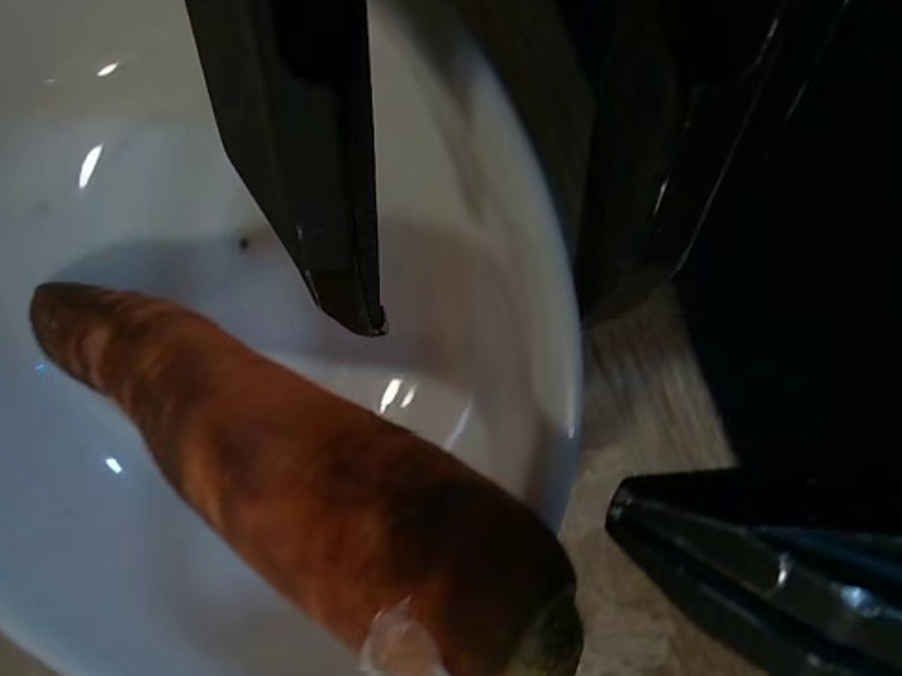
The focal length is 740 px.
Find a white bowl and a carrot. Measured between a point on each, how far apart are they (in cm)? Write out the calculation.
White bowl: pixel (19, 136), depth ~ 13.6 cm
Carrot: pixel (362, 519), depth ~ 8.4 cm
Difference in the image plane ~ 9.3 cm
Depth difference = 13.6 - 8.4 = 5.2 cm
Straight-line distance = sqrt(difference in the image plane**2 + depth difference**2) = sqrt(9.3**2 + 5.2**2) = 10.7 cm
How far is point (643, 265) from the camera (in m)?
0.084
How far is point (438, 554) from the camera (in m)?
0.081
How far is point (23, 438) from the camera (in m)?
0.149
